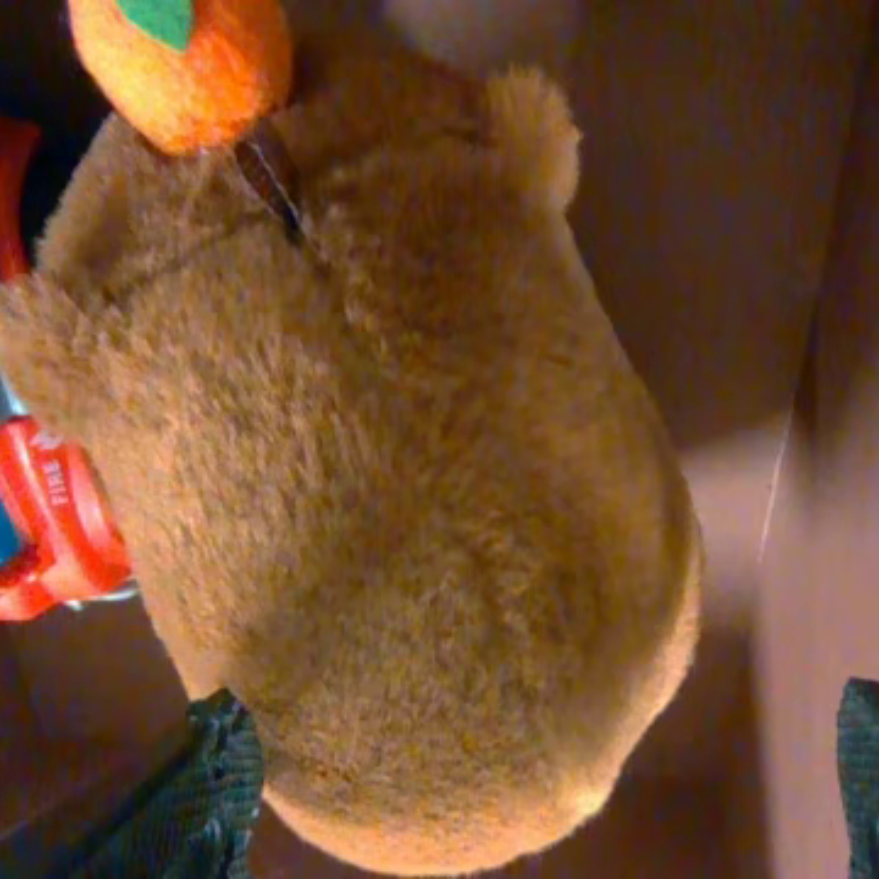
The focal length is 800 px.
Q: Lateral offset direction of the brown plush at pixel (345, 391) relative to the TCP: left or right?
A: left
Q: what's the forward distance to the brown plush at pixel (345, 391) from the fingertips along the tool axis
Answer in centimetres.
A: 1.1
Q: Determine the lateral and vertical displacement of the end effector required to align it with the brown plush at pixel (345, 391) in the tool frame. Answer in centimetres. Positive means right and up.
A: (-2.0, 3.9)
